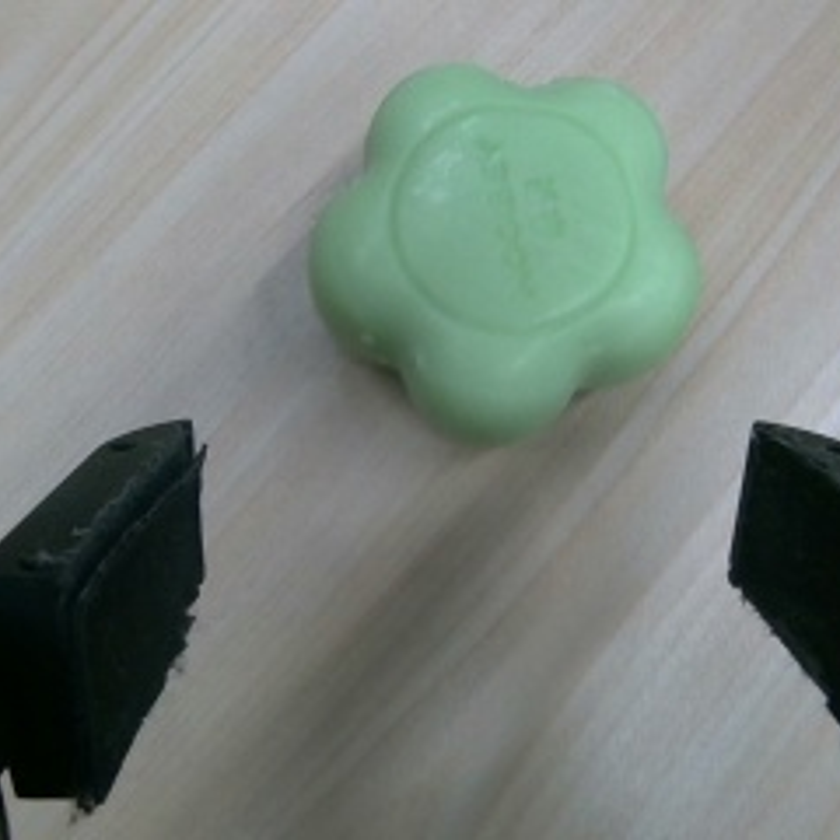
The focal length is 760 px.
Input: Edge to edge, how wide is the green flower-shaped soap bar at [502, 257] (metres)? Digits only.
Output: 0.063
